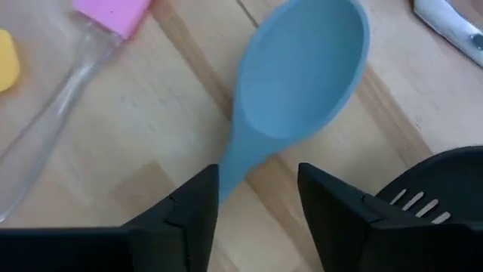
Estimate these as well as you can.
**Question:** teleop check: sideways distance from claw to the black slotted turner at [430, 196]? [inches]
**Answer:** Right by 3.1 inches

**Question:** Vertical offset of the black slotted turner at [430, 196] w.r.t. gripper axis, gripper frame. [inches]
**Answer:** Down by 0.5 inches

